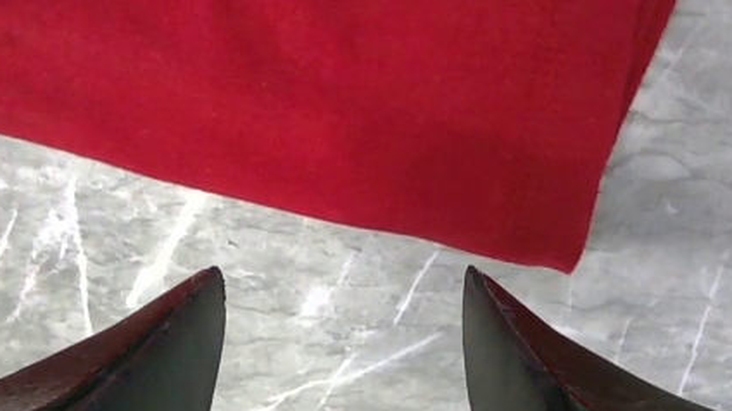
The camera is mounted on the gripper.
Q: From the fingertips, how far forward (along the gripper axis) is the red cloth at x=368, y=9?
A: 0.076 m.
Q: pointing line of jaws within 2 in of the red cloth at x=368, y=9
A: Yep.
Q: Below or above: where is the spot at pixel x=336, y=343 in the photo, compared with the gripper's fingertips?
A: Below.
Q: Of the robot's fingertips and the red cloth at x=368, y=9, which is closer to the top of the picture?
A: The red cloth at x=368, y=9.
